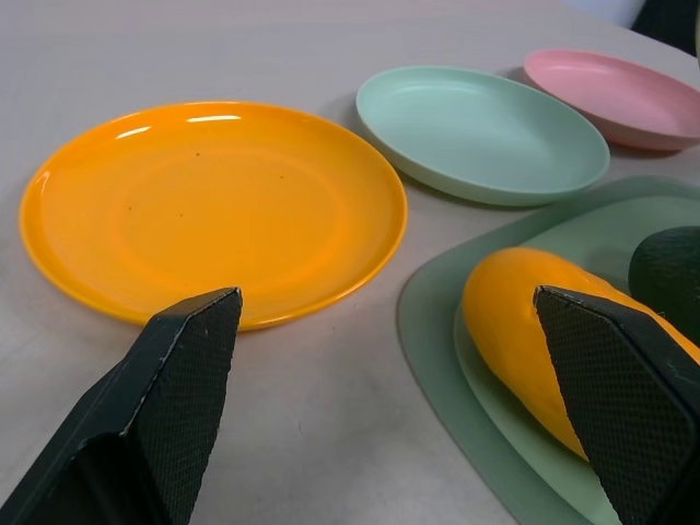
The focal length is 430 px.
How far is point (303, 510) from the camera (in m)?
0.14
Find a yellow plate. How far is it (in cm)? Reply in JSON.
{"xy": [209, 209], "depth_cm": 24.3}
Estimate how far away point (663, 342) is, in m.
0.07
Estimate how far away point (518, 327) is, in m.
0.15
